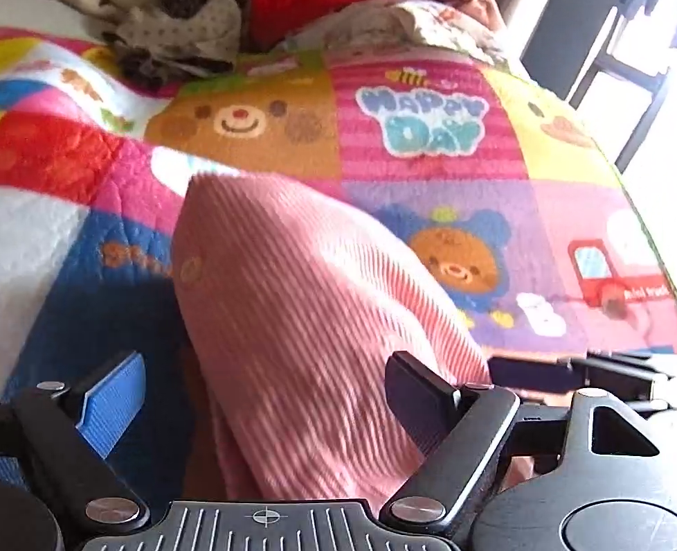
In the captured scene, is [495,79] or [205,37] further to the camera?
[205,37]

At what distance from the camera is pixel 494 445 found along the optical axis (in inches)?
3.29

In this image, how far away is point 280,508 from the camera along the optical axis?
6.5 cm

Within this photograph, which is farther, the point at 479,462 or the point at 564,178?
the point at 564,178

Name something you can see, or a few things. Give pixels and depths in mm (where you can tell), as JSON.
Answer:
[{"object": "pink ribbed garment", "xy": [305, 325]}, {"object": "bright cartoon quilt", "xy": [1, 165], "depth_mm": 253}]

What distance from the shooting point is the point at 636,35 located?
97.82 inches

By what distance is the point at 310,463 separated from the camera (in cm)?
14.2

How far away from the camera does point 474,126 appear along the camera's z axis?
1.691 ft

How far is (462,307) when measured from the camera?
1.281 feet

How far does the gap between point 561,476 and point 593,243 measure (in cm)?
45.2

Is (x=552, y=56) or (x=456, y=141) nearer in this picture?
(x=456, y=141)

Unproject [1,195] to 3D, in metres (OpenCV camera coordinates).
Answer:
(-0.180, -0.041, 0.234)

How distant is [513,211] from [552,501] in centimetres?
44.3

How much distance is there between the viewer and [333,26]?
808mm

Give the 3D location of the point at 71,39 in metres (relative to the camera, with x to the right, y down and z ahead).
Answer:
(-0.380, -0.342, 0.623)

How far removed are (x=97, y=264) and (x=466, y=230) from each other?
33.3 centimetres

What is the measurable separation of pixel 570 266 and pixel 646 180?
2.633 metres

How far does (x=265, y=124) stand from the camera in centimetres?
48.5
